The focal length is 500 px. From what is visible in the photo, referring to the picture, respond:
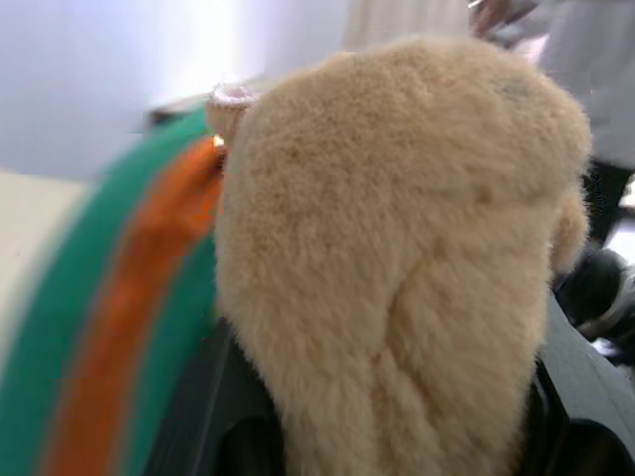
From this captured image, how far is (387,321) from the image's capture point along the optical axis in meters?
0.061

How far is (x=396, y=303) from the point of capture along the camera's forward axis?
6.2 centimetres

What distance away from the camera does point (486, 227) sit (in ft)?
0.207

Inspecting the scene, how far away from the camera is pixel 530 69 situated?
0.225ft

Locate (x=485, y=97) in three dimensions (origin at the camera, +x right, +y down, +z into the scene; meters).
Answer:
(0.022, -0.019, 0.065)

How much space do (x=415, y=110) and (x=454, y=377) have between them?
0.034 m

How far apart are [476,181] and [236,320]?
36 mm

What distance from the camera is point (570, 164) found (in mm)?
65

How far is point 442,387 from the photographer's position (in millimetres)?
61

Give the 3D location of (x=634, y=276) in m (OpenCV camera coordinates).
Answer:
(0.228, 0.028, 0.346)

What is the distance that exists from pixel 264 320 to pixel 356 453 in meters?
0.020

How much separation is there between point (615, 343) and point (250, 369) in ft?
1.217

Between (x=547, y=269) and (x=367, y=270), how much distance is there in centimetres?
2.6

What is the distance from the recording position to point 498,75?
0.220 ft

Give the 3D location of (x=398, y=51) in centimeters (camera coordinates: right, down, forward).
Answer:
(1.2, -2.6, 7.0)

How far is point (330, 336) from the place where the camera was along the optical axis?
0.201ft

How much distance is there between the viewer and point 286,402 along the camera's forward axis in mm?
62
